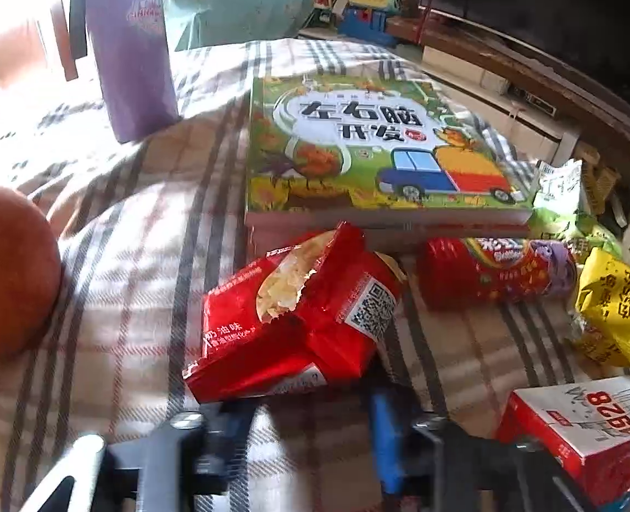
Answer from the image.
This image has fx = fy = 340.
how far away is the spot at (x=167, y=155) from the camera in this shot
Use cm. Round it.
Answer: 21 centimeters from the camera.
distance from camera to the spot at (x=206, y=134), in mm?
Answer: Roughly 225 millimeters.
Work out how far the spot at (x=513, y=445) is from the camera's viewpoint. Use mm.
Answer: Somewhere near 66 millimeters.
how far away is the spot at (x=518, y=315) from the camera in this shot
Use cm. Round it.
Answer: The depth is 15 centimeters.
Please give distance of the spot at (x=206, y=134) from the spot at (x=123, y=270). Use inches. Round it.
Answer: About 5 inches.
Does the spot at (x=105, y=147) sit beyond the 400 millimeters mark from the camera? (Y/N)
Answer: N
